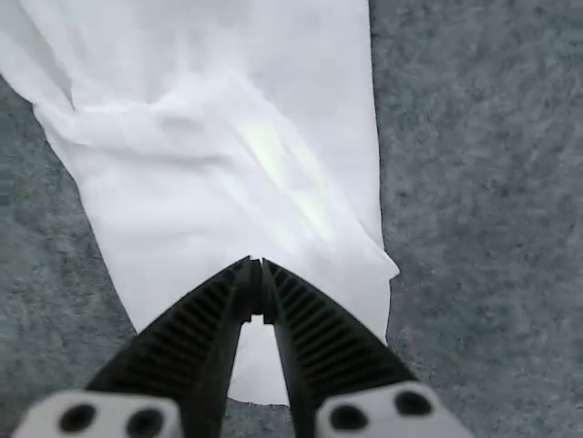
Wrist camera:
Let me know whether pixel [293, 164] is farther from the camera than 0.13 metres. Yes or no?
Yes
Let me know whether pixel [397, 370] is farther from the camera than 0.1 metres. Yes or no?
No
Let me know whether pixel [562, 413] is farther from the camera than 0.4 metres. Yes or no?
No
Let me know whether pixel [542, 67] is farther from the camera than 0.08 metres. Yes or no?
Yes
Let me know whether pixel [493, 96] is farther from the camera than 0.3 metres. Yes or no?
No
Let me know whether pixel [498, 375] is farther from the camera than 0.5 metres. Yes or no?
No
